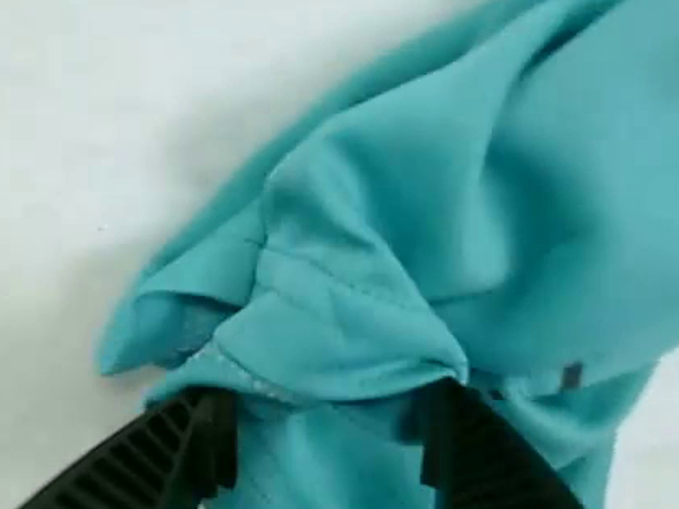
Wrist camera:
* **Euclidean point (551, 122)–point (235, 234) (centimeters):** 5.8
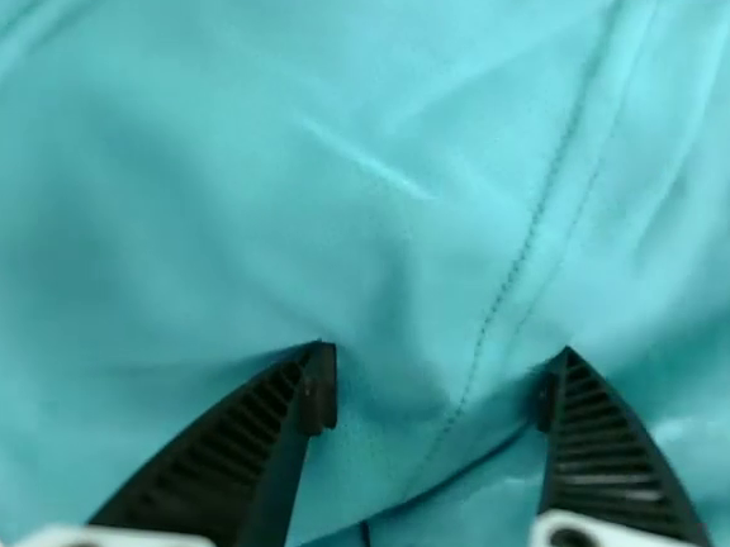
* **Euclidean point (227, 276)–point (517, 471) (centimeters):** 8.0
